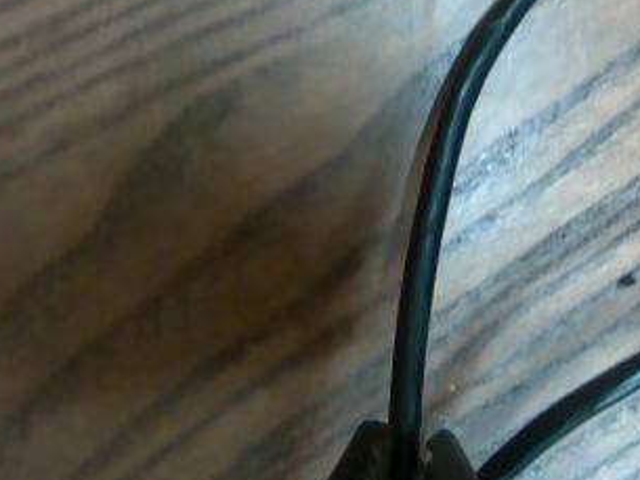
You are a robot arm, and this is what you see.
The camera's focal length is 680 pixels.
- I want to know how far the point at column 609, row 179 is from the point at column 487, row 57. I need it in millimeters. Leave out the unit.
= 31
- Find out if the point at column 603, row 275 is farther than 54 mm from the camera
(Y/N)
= Y
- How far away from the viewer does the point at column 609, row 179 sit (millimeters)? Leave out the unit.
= 115
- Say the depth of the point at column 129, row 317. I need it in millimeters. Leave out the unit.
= 122
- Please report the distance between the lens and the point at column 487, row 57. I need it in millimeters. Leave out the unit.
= 110
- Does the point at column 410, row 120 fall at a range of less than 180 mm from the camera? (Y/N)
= Y
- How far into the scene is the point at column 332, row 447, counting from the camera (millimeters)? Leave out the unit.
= 124
